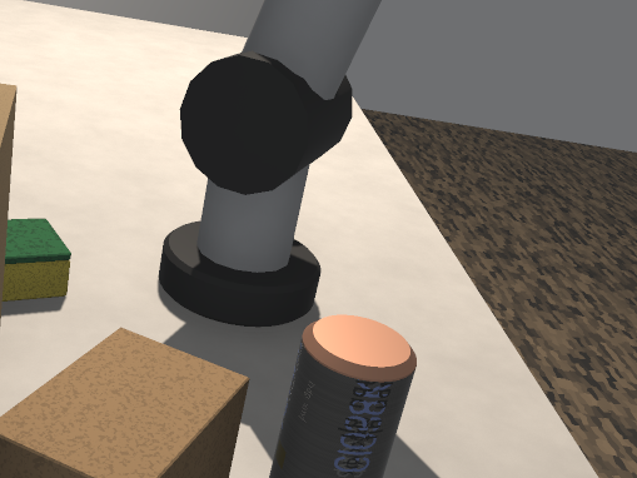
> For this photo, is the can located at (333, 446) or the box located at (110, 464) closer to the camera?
The box
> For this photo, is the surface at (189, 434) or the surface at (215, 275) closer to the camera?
The surface at (189, 434)
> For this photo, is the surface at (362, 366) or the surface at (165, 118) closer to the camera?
The surface at (362, 366)
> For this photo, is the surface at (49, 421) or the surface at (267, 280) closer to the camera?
The surface at (49, 421)
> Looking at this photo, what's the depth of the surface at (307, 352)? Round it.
39 cm
